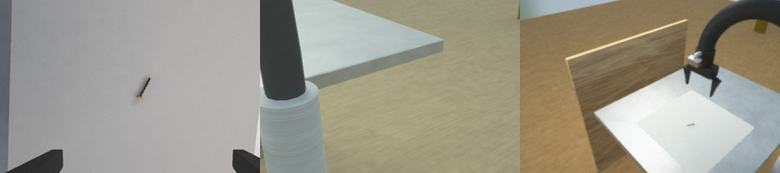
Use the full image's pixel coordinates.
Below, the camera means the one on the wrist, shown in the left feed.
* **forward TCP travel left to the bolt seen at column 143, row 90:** 6.6 inches
